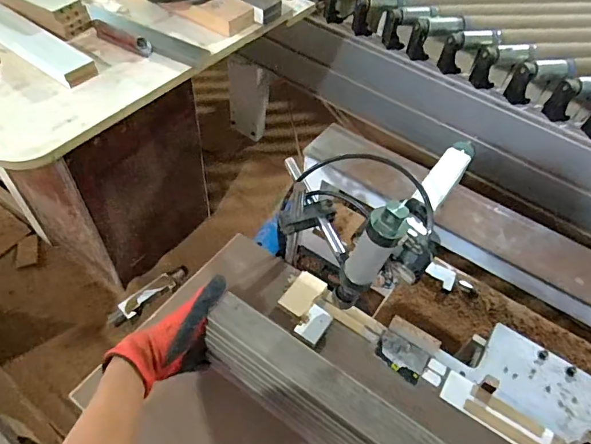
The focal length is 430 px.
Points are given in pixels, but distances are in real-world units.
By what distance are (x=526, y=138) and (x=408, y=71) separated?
16.43 inches

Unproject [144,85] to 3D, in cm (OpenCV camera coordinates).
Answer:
(-26.9, -24.3, 76.9)

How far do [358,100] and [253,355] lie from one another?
1.245m

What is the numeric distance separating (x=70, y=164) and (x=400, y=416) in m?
1.018

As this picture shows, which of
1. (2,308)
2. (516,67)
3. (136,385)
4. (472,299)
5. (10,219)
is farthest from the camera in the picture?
(10,219)

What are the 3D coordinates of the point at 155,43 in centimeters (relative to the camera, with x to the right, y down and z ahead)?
(-27.4, -34.8, 84.8)

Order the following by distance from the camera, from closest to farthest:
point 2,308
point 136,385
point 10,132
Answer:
point 136,385 → point 10,132 → point 2,308

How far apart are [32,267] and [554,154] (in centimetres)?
176.4

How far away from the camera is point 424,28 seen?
128.9 centimetres

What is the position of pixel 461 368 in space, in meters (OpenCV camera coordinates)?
(0.290, 0.256, 0.758)

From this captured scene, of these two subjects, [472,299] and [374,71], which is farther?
[374,71]

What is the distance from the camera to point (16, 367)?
133.6 cm

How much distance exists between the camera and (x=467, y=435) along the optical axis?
2.071 ft

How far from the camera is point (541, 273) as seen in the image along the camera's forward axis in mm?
843

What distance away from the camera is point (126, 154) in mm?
1281

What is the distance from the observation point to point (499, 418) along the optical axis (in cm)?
64.8

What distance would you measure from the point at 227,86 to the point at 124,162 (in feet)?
2.866

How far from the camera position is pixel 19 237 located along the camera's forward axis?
1662 millimetres

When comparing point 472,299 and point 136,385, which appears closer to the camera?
point 136,385

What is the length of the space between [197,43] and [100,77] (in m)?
0.205

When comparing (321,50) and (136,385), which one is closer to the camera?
(136,385)

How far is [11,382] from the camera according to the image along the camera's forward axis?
1313 mm

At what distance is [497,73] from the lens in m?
1.245
